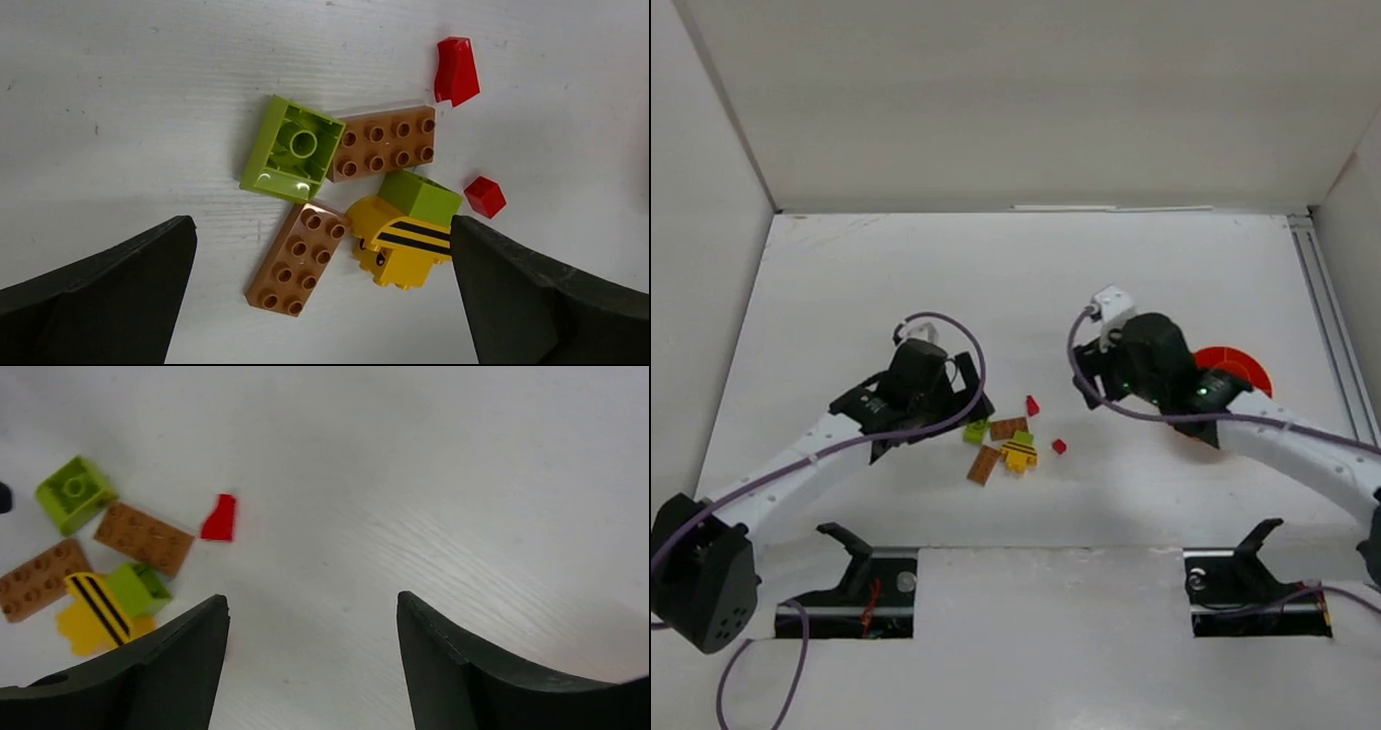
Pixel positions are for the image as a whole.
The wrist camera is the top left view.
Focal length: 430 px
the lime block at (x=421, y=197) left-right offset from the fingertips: Right: 5.0 centimeters
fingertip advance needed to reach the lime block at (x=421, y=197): 5.1 centimeters
